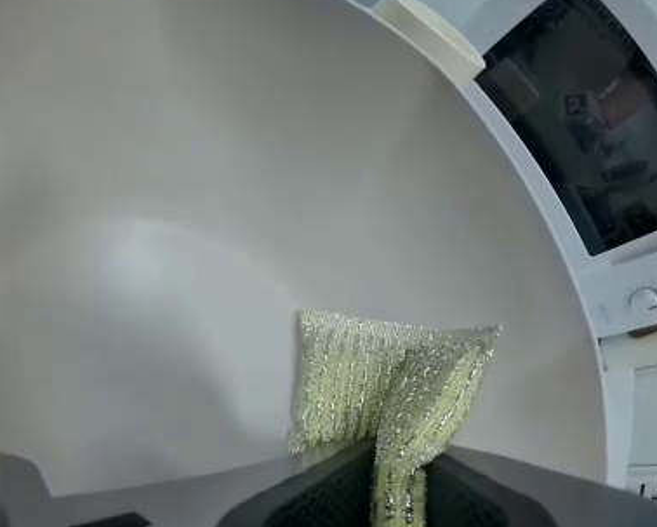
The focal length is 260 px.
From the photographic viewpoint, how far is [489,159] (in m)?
0.080

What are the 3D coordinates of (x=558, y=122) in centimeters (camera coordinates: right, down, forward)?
(22.7, -16.1, 19.8)

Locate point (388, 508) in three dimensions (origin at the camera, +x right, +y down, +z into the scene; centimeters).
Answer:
(1.7, 8.7, 6.8)

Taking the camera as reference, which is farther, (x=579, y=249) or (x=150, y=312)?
(x=579, y=249)

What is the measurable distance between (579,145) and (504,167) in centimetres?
24.3

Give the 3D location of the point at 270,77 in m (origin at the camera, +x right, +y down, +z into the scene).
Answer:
(-0.025, -0.071, 0.095)

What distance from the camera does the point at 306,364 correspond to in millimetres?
115

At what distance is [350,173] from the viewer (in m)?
0.107

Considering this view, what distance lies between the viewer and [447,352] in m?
0.087

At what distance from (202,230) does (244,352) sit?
57mm

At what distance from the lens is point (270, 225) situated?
0.121m

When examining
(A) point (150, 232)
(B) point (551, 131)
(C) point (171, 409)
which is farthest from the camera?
(B) point (551, 131)

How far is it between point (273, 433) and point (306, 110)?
0.136 meters

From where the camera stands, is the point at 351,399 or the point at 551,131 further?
the point at 551,131

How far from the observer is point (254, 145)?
0.110m

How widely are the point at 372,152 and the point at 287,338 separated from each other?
0.284 ft

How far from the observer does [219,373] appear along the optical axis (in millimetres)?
100

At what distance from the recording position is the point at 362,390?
0.340 ft

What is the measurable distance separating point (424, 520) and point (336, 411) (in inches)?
2.27

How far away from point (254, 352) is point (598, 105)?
35.5 centimetres

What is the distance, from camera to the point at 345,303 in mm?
114

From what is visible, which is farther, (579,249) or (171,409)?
(579,249)

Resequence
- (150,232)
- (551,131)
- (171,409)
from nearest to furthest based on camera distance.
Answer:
1. (171,409)
2. (150,232)
3. (551,131)
